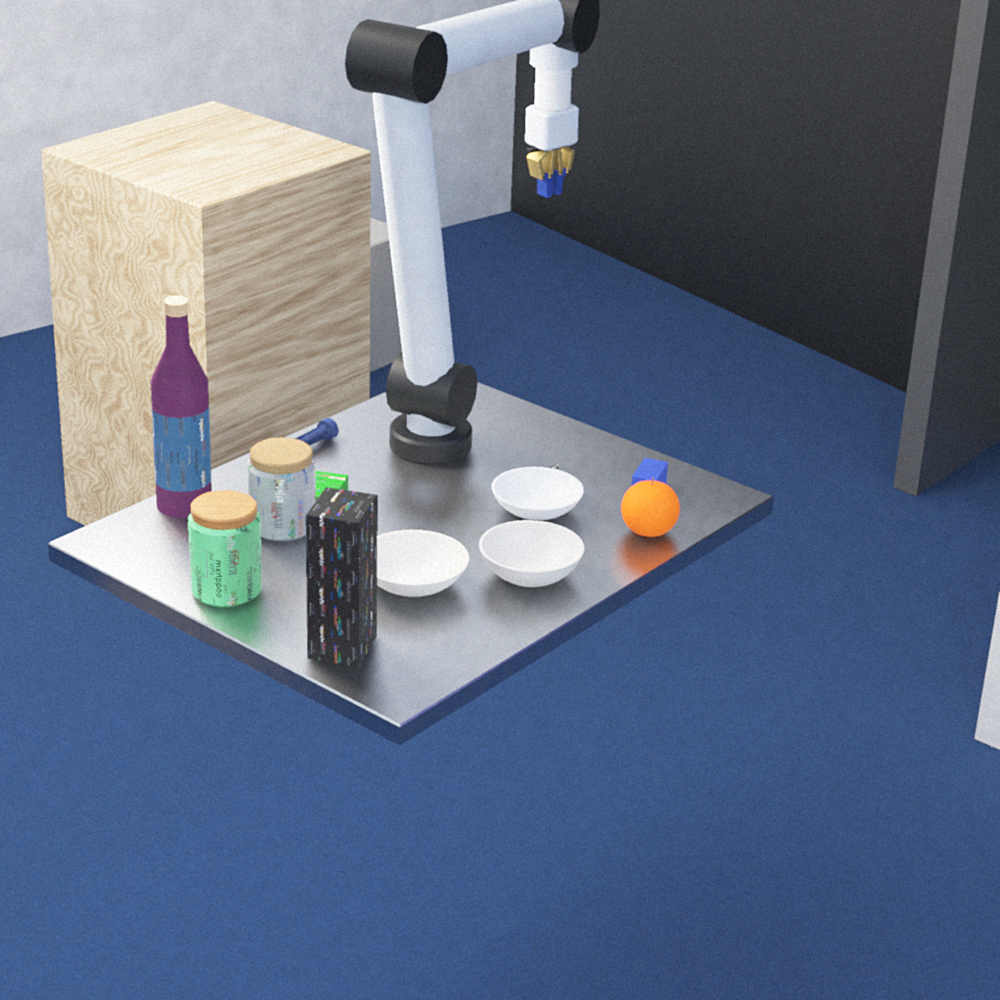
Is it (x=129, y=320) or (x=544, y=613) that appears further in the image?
(x=129, y=320)

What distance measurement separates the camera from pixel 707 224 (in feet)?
18.646

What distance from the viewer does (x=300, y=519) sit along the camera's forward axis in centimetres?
276.1

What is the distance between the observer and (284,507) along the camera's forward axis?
8.996ft

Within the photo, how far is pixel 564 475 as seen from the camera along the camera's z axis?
9.515 ft

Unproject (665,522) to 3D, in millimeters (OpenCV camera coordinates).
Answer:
(221, 30, 2784)

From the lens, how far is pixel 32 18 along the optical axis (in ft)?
16.718

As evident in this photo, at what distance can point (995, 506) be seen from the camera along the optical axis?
4747mm

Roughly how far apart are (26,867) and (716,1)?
3.044 meters

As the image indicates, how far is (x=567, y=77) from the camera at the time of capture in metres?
3.076

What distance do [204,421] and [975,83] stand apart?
2205 millimetres

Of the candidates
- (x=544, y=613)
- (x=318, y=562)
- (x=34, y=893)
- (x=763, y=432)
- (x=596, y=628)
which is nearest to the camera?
(x=318, y=562)

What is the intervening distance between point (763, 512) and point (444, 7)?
3320mm

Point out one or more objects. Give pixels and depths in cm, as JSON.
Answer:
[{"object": "bowl", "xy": [418, 562], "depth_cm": 272.0}]

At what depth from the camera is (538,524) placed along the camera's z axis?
275.3 centimetres

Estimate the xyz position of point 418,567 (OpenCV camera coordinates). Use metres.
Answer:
(-0.106, 0.088, 2.715)

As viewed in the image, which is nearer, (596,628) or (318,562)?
(318,562)

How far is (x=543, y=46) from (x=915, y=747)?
61.87 inches
